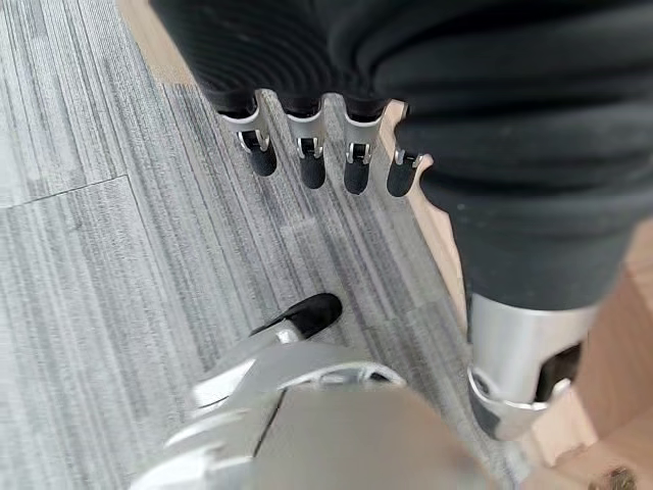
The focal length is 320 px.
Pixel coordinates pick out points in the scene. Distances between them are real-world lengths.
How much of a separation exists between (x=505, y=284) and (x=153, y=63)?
72.1 cm

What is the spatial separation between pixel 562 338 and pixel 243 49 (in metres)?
0.09

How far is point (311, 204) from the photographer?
643mm

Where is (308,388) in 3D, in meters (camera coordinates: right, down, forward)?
(-0.011, 0.053, 0.135)

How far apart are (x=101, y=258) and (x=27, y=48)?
0.48m

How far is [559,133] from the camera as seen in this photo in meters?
0.04

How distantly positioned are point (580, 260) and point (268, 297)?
0.57 meters

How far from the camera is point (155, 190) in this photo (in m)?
0.61

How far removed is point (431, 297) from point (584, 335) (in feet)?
1.94

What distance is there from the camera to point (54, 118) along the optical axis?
0.61m

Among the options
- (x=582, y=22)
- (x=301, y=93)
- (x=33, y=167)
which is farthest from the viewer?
(x=33, y=167)

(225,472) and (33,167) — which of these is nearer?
(225,472)

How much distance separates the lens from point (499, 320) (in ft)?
0.23

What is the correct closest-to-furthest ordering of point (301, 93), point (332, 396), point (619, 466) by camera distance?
point (301, 93)
point (332, 396)
point (619, 466)

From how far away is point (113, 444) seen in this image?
516 mm

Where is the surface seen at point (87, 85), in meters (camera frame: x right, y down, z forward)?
(-0.492, -0.350, 0.635)

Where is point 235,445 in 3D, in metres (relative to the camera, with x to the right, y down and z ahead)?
(-0.034, 0.062, 0.108)

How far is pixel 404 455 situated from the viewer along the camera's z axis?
0.10 m

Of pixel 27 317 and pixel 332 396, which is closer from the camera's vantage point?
pixel 332 396

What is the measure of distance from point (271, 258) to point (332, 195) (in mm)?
178

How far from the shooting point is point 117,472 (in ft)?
1.67

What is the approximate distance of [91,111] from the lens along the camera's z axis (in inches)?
24.62
